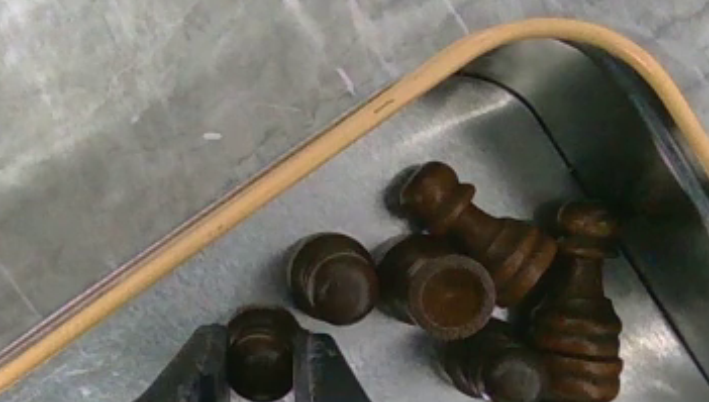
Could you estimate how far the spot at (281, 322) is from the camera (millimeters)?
155 millimeters, roughly.

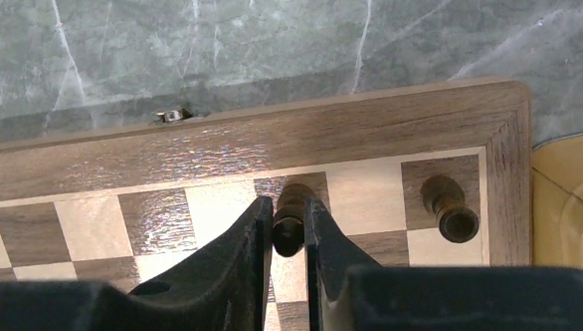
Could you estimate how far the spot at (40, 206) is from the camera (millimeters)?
198 millimeters, roughly.

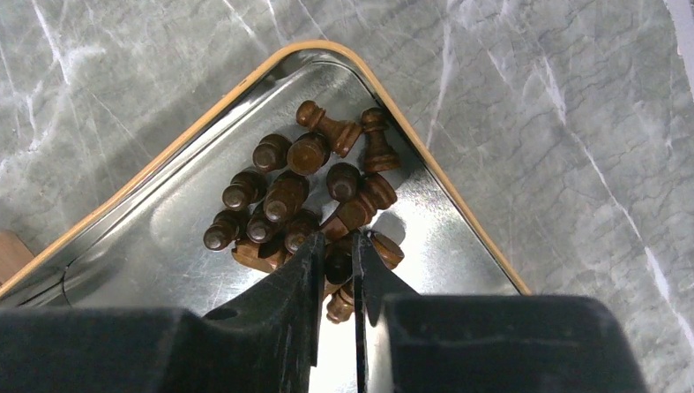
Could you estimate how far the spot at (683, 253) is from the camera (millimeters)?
189 millimeters, roughly.

